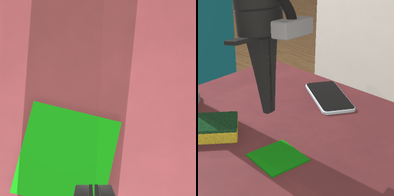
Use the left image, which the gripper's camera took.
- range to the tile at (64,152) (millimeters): 203
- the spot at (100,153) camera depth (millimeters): 206
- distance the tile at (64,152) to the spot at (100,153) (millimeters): 30
